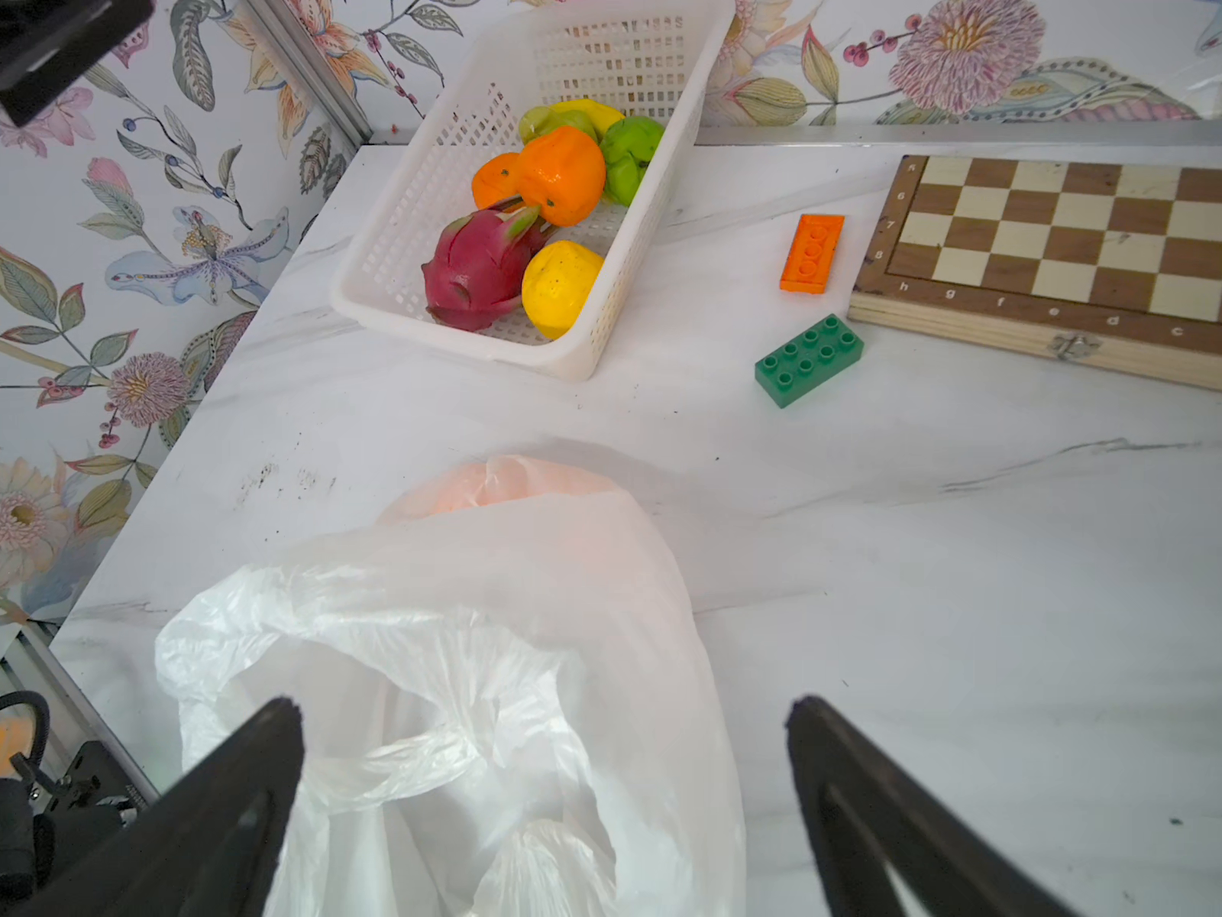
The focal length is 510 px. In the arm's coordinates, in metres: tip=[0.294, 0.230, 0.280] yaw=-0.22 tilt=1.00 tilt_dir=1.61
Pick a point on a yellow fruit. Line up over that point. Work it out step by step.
Yellow fruit: pixel (565, 269)
Going straight down, the gripper lands at: (694, 722)
Offset right in the picture ≈ -0.046 m
Offset up in the picture ≈ 0.290 m
Picture right, in the arm's axes = (cos(yaw), sin(yaw)) = (cos(-0.22), sin(-0.22)) = (0.976, -0.218)
Picture up, in the arm's axes = (-sin(yaw), cos(yaw)) = (0.218, 0.976)
Move = offset right × picture right + offset up × picture up = -0.046 × (0.976, -0.218) + 0.290 × (0.218, 0.976) = (0.018, 0.293) m
New position = tip + move = (0.294, 0.230) + (0.018, 0.293) = (0.312, 0.523) m
Length of the move = √(0.018² + 0.293²) = 0.294 m
Lined up already (within 0.02 m)? 0.294 ≥ 0.02, so no
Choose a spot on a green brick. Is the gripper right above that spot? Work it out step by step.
Green brick: pixel (825, 348)
Going straight down, the gripper lands at: (694, 722)
Offset right in the picture ≈ 0.121 m
Offset up in the picture ≈ 0.215 m
Picture right, in the arm's axes = (cos(yaw), sin(yaw)) = (cos(-0.22), sin(-0.22)) = (0.976, -0.218)
Picture up, in the arm's axes = (-sin(yaw), cos(yaw)) = (0.218, 0.976)
Move = offset right × picture right + offset up × picture up = 0.121 × (0.976, -0.218) + 0.215 × (0.218, 0.976) = (0.165, 0.183) m
New position = tip + move = (0.294, 0.230) + (0.165, 0.183) = (0.459, 0.413) m
Length of the move = √(0.165² + 0.183²) = 0.246 m
Lined up (within 0.02 m)? 0.246 ≥ 0.02, so no
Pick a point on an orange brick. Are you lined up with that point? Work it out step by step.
Orange brick: pixel (814, 243)
Going straight down, the gripper lands at: (694, 722)
Offset right in the picture ≈ 0.138 m
Offset up in the picture ≈ 0.310 m
Picture right, in the arm's axes = (cos(yaw), sin(yaw)) = (cos(-0.22), sin(-0.22)) = (0.976, -0.218)
Picture up, in the arm's axes = (-sin(yaw), cos(yaw)) = (0.218, 0.976)
Move = offset right × picture right + offset up × picture up = 0.138 × (0.976, -0.218) + 0.310 × (0.218, 0.976) = (0.202, 0.272) m
New position = tip + move = (0.294, 0.230) + (0.202, 0.272) = (0.496, 0.502) m
Length of the move = √(0.202² + 0.272²) = 0.339 m
Lined up (within 0.02 m)? 0.339 ≥ 0.02, so no
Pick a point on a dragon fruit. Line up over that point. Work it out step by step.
Dragon fruit: pixel (489, 246)
Going straight down, the gripper lands at: (694, 722)
Offset right in the picture ≈ -0.112 m
Offset up in the picture ≈ 0.335 m
Picture right, in the arm's axes = (cos(yaw), sin(yaw)) = (cos(-0.22), sin(-0.22)) = (0.976, -0.218)
Picture up, in the arm's axes = (-sin(yaw), cos(yaw)) = (0.218, 0.976)
Move = offset right × picture right + offset up × picture up = -0.112 × (0.976, -0.218) + 0.335 × (0.218, 0.976) = (-0.036, 0.351) m
New position = tip + move = (0.294, 0.230) + (-0.036, 0.351) = (0.258, 0.581) m
Length of the move = √((-0.036)² + 0.351²) = 0.353 m
Lined up already (within 0.02 m)? 0.353 ≥ 0.02, so no
